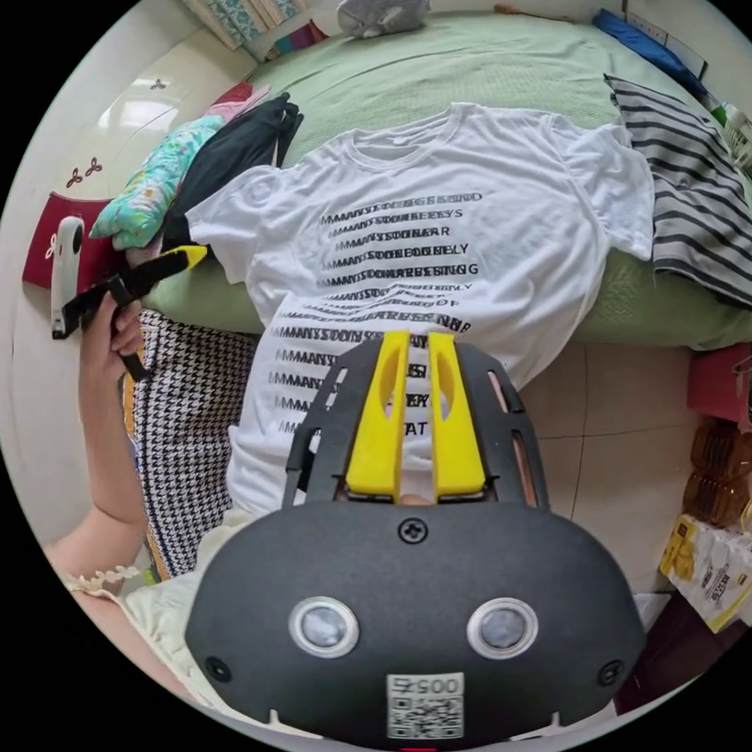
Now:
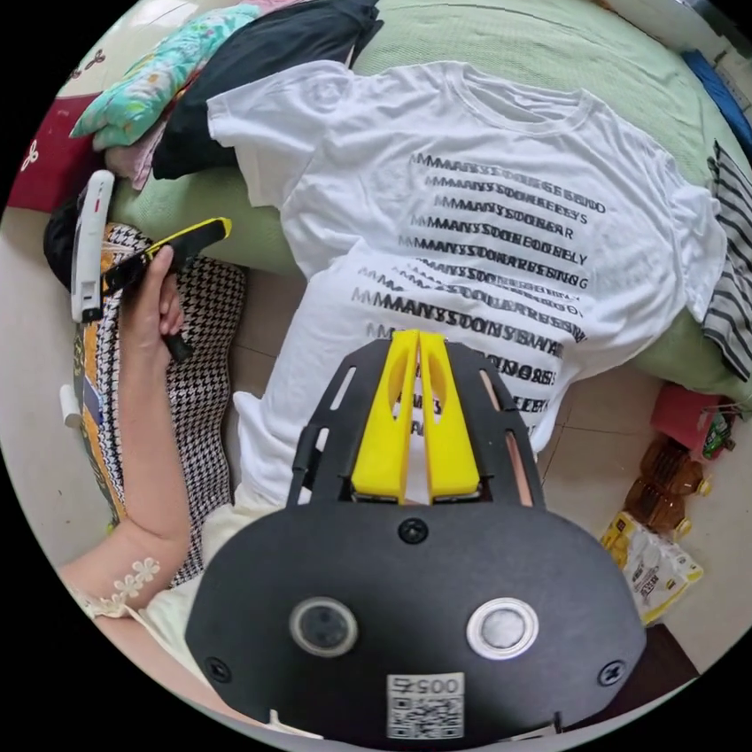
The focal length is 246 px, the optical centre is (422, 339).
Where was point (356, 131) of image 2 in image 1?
[282, 214]
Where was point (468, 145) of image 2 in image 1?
[357, 195]
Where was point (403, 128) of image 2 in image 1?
[313, 201]
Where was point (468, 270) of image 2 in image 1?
[364, 292]
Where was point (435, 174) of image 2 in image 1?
[334, 228]
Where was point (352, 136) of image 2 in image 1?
[279, 219]
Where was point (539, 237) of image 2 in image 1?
[418, 245]
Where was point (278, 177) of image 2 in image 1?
[240, 260]
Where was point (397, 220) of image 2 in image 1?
[313, 270]
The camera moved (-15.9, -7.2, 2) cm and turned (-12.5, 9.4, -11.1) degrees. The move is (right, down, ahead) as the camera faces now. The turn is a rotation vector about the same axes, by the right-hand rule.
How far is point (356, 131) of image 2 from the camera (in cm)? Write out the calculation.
Same point in image 1: (282, 214)
Lens distortion: too large to triangulate
Depth ≈ 24.1 cm
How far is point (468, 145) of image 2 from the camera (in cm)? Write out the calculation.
Same point in image 1: (357, 195)
Lens distortion: too large to triangulate
Depth ≈ 25.1 cm
